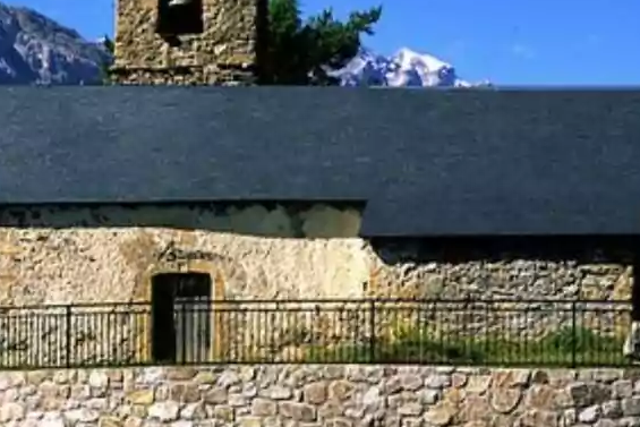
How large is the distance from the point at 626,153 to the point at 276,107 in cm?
556

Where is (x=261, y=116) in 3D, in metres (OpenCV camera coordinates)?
(-0.93, -1.54, 28.95)

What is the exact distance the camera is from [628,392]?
2110cm

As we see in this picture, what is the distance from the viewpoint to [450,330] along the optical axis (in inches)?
997

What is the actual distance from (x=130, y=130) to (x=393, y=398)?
29.2 ft

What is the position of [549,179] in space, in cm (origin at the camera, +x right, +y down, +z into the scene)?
(338, -50, 2712)

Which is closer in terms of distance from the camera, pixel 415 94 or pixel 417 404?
pixel 417 404

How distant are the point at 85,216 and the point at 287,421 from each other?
673 centimetres

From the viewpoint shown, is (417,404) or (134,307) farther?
(134,307)

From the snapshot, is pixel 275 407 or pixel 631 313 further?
pixel 631 313

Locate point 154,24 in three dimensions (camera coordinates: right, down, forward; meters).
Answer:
(-2.89, -3.31, 32.09)

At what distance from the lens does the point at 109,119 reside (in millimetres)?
29088

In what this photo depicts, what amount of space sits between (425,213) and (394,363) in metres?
4.89

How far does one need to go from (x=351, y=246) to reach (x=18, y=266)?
4.94m

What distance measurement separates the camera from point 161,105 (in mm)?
29276

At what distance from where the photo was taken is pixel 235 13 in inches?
1264

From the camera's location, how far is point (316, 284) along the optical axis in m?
26.7

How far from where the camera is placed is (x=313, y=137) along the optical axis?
28.5 meters

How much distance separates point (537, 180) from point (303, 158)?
11.7ft

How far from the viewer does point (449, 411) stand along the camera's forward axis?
2131cm

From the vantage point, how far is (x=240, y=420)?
856 inches
